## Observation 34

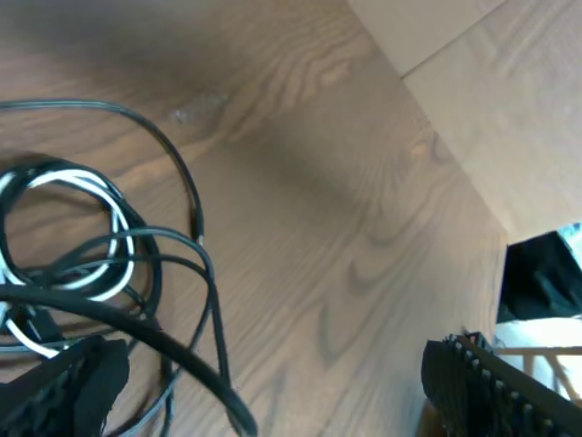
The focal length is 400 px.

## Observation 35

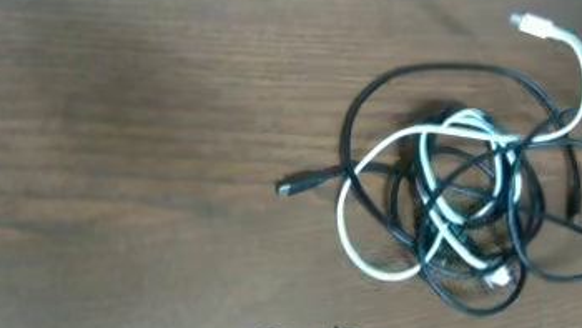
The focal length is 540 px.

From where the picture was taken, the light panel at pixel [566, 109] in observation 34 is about 67.4 cm away.
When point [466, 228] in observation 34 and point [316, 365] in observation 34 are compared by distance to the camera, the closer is point [316, 365] in observation 34.
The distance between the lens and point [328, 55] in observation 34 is 60.3 cm.
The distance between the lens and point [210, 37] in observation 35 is 36.8 cm.
